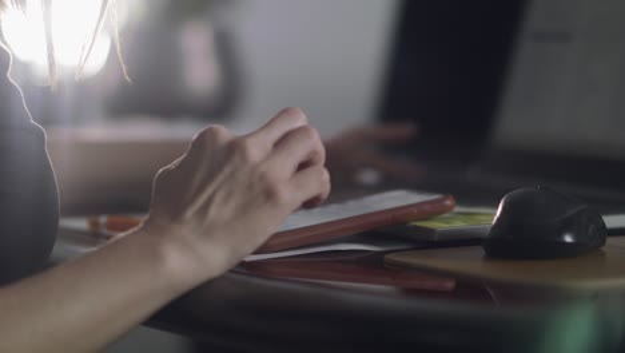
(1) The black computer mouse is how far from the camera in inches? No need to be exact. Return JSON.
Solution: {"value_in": 41}
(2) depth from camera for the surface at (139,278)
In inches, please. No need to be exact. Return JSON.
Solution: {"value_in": 39}
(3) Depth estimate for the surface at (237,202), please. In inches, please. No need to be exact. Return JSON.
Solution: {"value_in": 41}
